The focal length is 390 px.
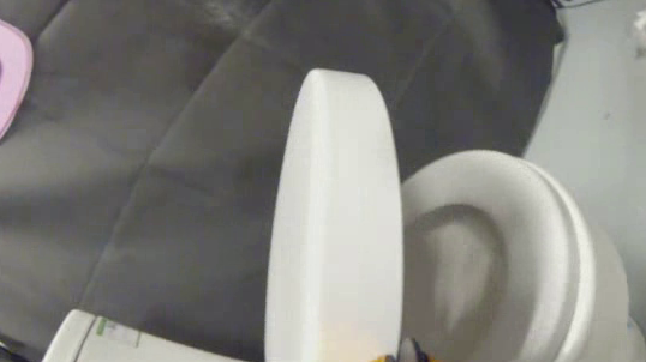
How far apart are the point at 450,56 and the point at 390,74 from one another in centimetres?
16.0

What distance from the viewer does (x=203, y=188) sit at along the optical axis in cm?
65.7

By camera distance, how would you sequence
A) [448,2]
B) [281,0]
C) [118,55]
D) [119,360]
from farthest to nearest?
1. [448,2]
2. [281,0]
3. [118,55]
4. [119,360]

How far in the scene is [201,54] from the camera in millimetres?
636

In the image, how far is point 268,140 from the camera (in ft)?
2.247

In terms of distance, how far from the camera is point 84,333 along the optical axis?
38.2 centimetres

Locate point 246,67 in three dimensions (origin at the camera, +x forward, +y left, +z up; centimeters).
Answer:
(66.3, 14.1, 22.8)

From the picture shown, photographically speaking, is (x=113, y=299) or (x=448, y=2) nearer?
(x=113, y=299)

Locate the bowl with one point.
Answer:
(588, 327)

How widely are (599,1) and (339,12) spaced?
76.7cm

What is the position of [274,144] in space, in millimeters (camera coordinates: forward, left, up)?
(688, 87, 74)

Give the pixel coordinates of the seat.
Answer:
(504, 243)

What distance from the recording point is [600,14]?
776 mm

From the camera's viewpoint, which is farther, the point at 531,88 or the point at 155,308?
the point at 531,88

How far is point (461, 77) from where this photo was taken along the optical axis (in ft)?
2.604

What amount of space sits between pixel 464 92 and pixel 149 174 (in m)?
0.653

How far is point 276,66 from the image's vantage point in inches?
26.73

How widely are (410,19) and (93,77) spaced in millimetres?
627

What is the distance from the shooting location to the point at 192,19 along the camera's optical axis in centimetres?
62.2
